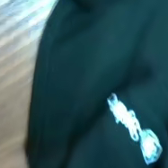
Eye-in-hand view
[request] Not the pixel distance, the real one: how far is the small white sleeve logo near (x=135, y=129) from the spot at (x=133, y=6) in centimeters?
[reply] 8.3 centimeters
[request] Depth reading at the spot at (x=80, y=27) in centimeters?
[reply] 19.6 centimeters
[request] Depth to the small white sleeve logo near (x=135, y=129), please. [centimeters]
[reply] 19.2 centimeters
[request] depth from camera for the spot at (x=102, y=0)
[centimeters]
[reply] 19.5 centimeters
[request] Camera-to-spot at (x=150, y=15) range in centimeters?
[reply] 19.9 centimeters
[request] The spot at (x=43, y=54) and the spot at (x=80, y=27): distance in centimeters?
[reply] 2.9 centimeters
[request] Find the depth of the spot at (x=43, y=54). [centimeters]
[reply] 19.7 centimeters
